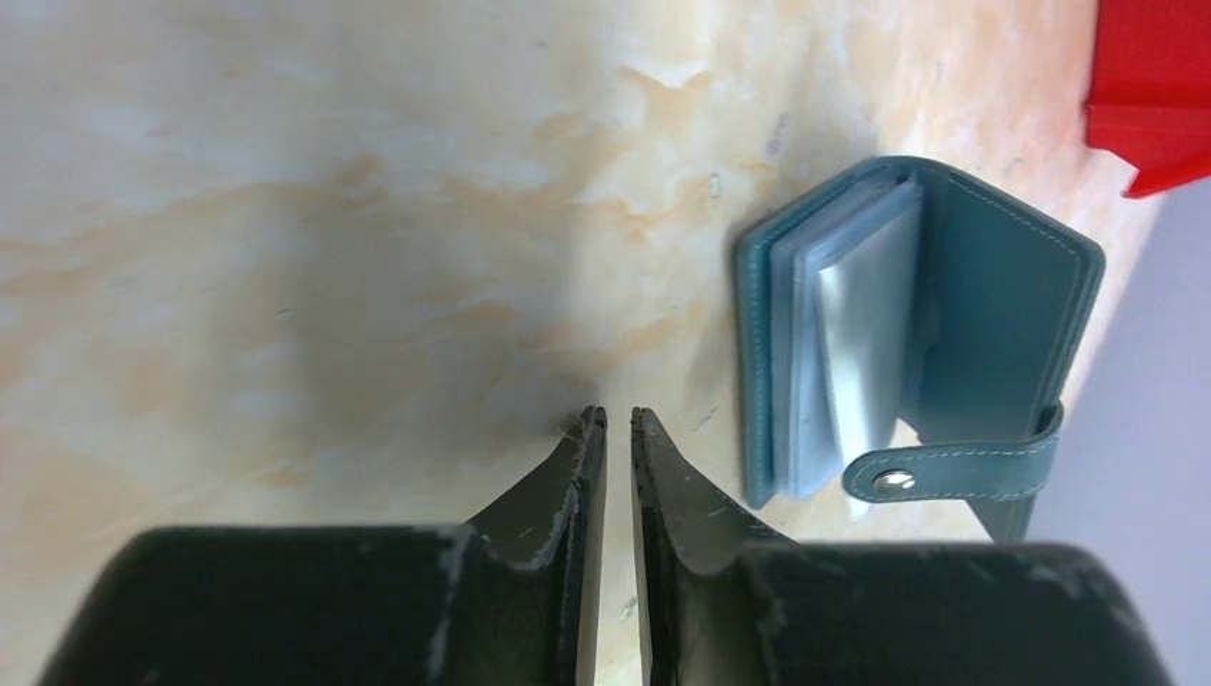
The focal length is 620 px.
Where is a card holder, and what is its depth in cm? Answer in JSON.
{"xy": [1003, 270], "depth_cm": 16.7}
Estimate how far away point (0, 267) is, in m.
0.07
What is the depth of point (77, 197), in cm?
7.7
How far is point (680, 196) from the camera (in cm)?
14.8
